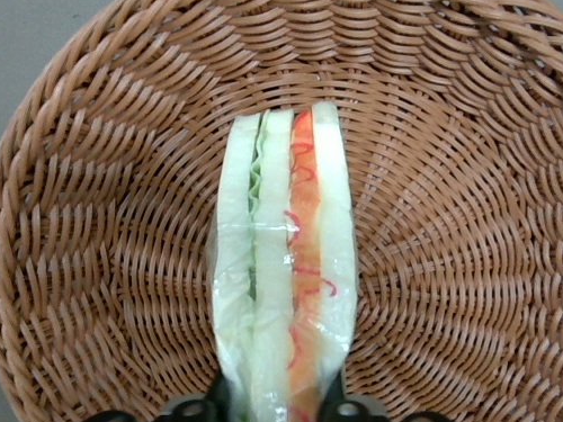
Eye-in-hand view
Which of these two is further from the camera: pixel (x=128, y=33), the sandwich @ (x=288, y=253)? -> Pixel (x=128, y=33)
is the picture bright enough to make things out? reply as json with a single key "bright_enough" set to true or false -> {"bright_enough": true}
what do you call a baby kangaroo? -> a joey
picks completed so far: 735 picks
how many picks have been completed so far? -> 735 picks
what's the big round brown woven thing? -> a wicker basket
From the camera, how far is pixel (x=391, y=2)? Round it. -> About 17 cm
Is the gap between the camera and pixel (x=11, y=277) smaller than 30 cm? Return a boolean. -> True
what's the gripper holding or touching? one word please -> sandwich
